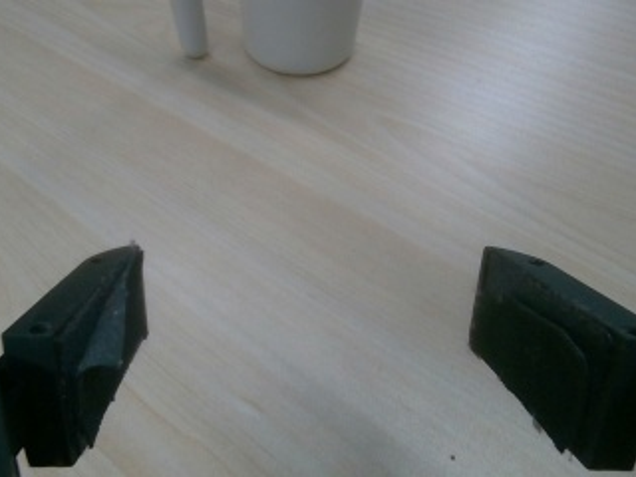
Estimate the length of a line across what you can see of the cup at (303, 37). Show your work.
Physical span ≈ 6.5 cm
Opposite edges: (243, 37), (354, 37)
Apparent span = 354 − 243 = 111 px
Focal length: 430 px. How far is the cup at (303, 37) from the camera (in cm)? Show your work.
Depth = focal length × physical span ÷ apparent span = 430 × 6.5 ÷ 111 = 25.2 cm
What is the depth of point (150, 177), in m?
0.22
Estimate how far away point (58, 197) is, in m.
0.21
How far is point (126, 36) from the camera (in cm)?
28.9
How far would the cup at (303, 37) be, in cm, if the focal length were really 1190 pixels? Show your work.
Depth = focal length × physical span ÷ apparent span = 1190 × 6.5 ÷ 111 = 69.7 cm
